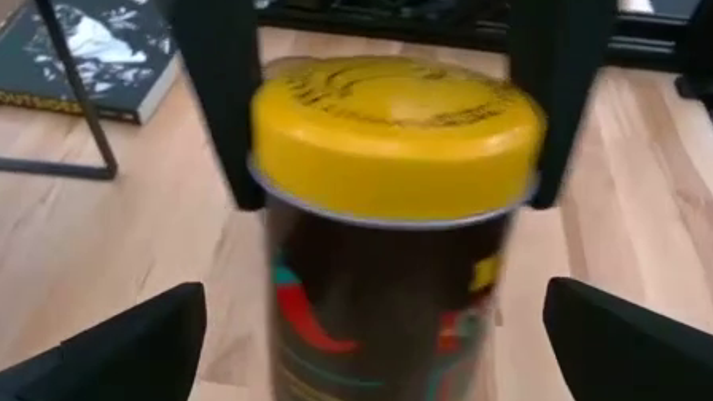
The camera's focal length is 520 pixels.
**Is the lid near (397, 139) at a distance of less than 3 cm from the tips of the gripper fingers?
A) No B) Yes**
A

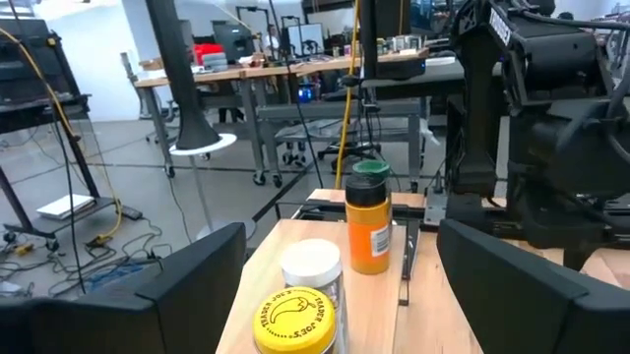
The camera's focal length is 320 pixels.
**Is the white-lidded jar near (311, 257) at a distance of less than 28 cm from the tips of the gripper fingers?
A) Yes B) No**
A

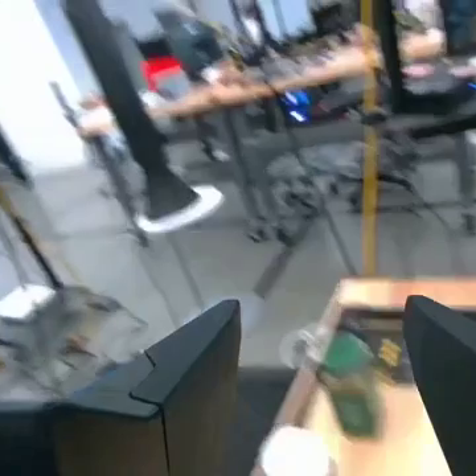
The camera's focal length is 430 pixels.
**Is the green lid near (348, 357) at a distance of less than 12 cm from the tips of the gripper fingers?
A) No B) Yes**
A

